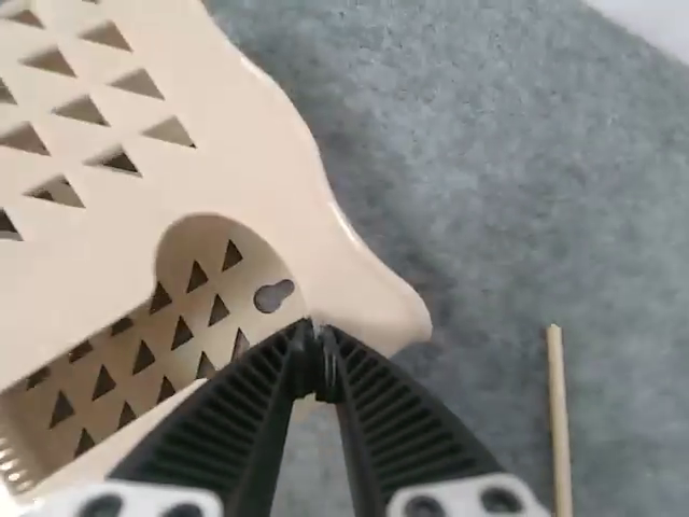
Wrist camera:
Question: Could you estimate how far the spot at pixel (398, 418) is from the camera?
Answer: The camera is 9 cm from the spot at pixel (398, 418).

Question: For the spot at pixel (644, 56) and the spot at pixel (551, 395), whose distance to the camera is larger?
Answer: It's the spot at pixel (644, 56).

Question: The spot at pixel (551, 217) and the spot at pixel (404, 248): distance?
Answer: The distance is about 7 cm.

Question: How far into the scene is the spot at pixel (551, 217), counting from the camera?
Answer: Close to 23 cm.

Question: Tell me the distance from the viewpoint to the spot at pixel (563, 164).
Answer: Its depth is about 23 cm.

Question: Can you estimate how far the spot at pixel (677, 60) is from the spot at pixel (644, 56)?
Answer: 2 cm

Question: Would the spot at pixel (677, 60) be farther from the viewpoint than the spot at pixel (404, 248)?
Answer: yes

